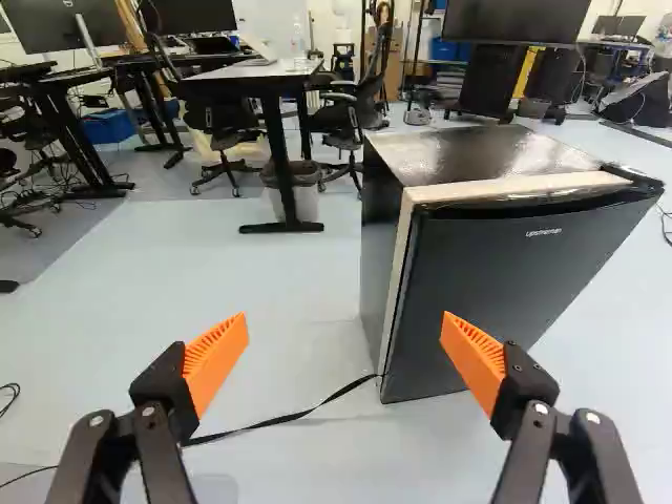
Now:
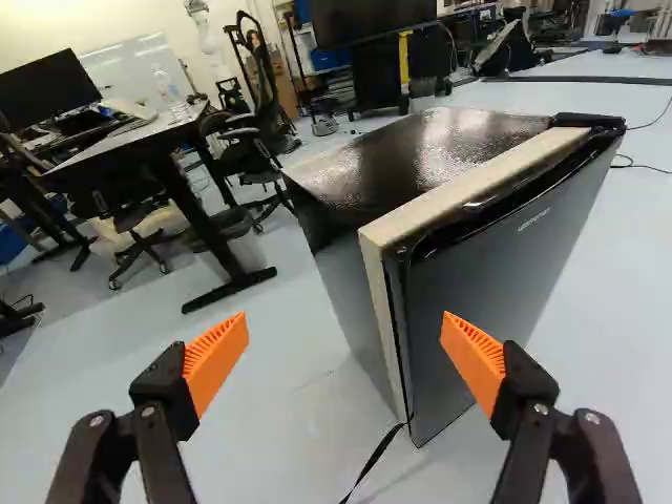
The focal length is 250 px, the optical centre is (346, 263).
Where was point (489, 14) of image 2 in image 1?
[639, 56]
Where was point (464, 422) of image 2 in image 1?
[430, 403]
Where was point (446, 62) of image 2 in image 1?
[569, 91]
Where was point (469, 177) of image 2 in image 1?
[506, 181]
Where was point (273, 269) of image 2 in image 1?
[321, 225]
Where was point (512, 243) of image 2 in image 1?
[519, 245]
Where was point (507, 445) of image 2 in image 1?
[458, 436]
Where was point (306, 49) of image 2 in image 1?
[429, 35]
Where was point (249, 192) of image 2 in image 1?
[325, 154]
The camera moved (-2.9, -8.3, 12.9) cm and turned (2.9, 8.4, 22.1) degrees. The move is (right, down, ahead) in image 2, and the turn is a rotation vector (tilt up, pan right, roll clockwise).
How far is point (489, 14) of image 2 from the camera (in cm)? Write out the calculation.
Match in image 1: (639, 56)
Lens distortion: too large to triangulate
Depth by eye ≈ 476.1 cm
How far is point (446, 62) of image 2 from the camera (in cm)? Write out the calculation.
Match in image 1: (569, 91)
Lens distortion: too large to triangulate
Depth by eye ≈ 369.9 cm
